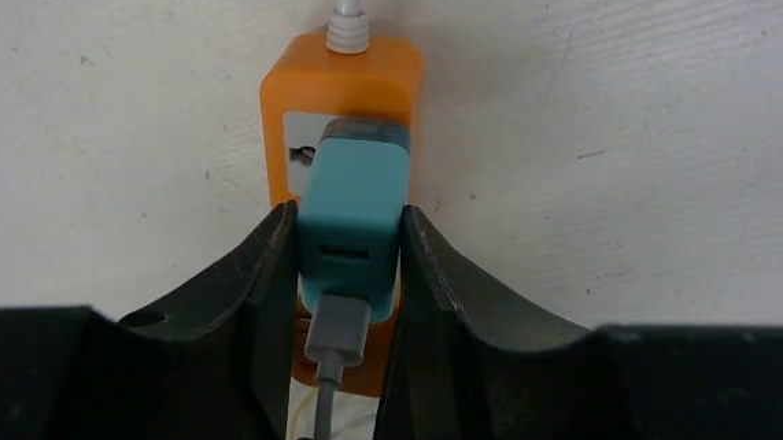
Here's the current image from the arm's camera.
Say whether the teal plug appears up or down from the orange socket strip in the image.
Answer: down
Would moving the gripper ahead by 7 centimeters leave its fingertips short of the orange socket strip? Reply YES or NO.
Answer: NO
